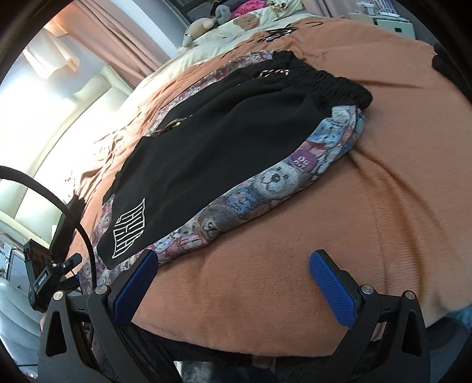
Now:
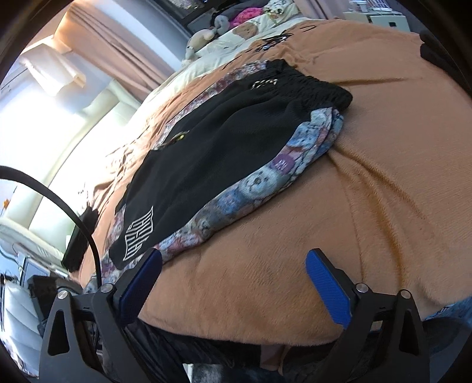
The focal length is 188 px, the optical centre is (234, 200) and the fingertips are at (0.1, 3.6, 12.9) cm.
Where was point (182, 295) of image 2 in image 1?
[182, 302]
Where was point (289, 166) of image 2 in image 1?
[312, 164]
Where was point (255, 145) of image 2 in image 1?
[268, 139]
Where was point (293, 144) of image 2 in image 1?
[315, 140]
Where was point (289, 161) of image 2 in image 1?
[311, 158]
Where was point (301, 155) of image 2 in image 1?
[324, 153]
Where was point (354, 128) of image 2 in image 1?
[374, 129]
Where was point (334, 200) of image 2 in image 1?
[357, 205]
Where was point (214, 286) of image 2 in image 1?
[220, 294]
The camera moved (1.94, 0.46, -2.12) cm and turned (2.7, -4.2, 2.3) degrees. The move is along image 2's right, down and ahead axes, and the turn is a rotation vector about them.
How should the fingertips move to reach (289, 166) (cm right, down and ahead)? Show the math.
In image 1: (312, 164)
Lens distortion: too large to triangulate
Depth by eye ≈ 14.1 cm
Right of the camera ≈ 4.3 cm
Down from the camera ≈ -2.7 cm
From the fingertips = (right, down, depth) − fingertips = (4.3, -2.7, 14.1) − (0.1, 3.6, 12.9) = (4.2, -6.3, 1.2) cm
Would closing now pinch that exact spot? no
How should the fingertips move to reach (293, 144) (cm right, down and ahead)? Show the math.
In image 1: (315, 140)
Lens distortion: too large to triangulate
Depth by eye ≈ 14.6 cm
Right of the camera ≈ 4.9 cm
Down from the camera ≈ -4.6 cm
From the fingertips = (right, down, depth) − fingertips = (4.9, -4.6, 14.6) − (0.1, 3.6, 12.9) = (4.8, -8.2, 1.7) cm
Would closing now pinch that exact spot? no
